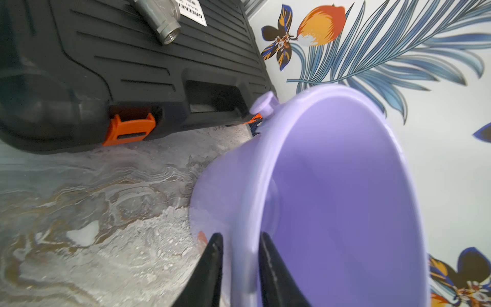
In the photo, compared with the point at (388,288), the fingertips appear higher.
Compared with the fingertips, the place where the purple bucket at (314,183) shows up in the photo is higher.
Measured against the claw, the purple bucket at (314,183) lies right.
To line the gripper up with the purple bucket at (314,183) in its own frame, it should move 8cm to the right and 4cm down.
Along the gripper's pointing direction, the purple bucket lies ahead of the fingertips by 10cm.
